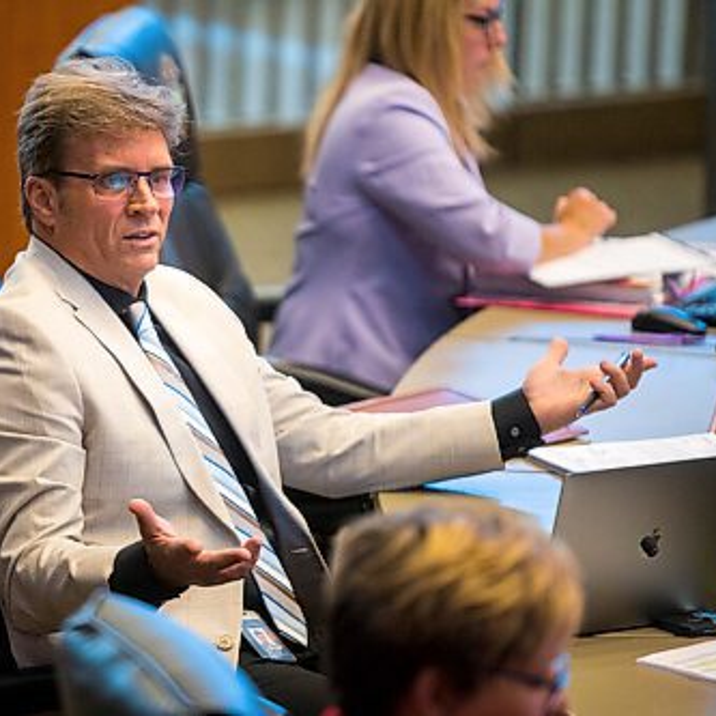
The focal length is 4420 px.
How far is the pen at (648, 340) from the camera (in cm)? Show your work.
Edges: (592, 338), (704, 341)
True span across the view ≈ 18.9 cm
Span in pixels = √((704 − 592)² + (341 − 338)²) = 112 px
Depth = focal length × true span / span in pixels = 4420 × 18.9 / 112 = 745.9 cm
